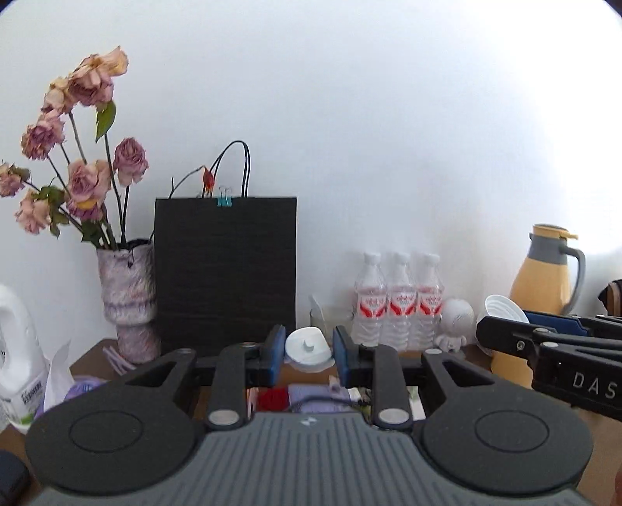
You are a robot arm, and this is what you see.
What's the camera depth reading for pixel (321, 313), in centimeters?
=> 58.2 centimetres
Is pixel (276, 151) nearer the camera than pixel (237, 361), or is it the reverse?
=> pixel (237, 361)
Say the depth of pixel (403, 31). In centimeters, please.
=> 47.8 centimetres
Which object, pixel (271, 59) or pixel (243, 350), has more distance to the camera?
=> pixel (271, 59)
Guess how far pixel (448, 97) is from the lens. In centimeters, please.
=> 51.5 centimetres
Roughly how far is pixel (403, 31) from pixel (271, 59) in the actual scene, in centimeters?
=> 30.8 centimetres
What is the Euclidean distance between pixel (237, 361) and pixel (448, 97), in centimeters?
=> 66.8 centimetres
